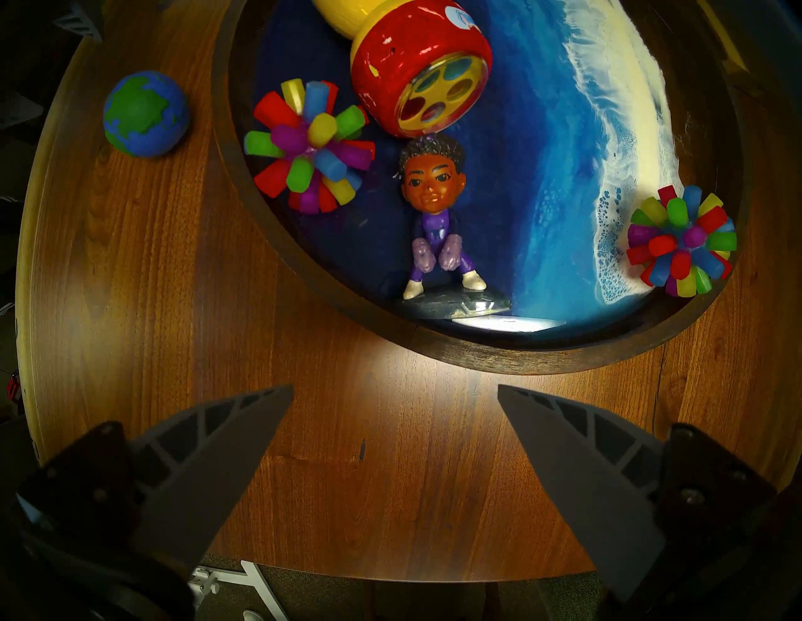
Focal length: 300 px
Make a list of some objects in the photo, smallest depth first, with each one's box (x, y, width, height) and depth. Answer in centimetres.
red and yellow toy: [313, 0, 179, 137], 12.9 cm
colorful spiky ball: [244, 79, 131, 135], 14.8 cm
cartoon figurine: [399, 134, 88, 166], 16.0 cm
blue green globe ball: [103, 71, 87, 86], 16.1 cm
round blue resin tray: [213, 0, 534, 373], 19.8 cm

